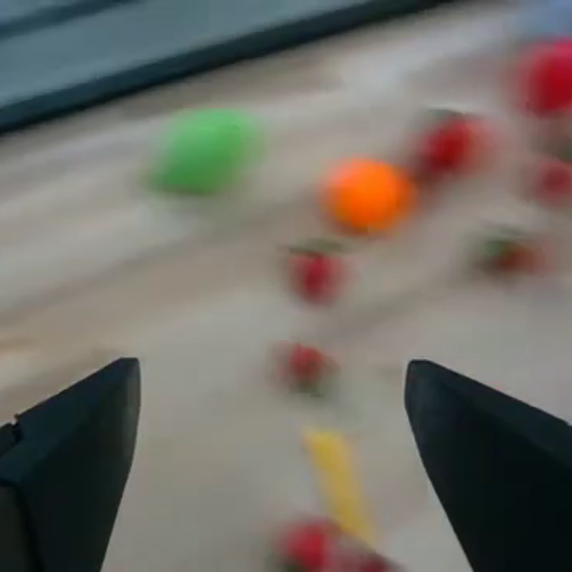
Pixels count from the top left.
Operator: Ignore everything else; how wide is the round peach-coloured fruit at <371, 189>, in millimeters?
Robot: 66
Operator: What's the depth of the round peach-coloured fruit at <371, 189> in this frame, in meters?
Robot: 0.352
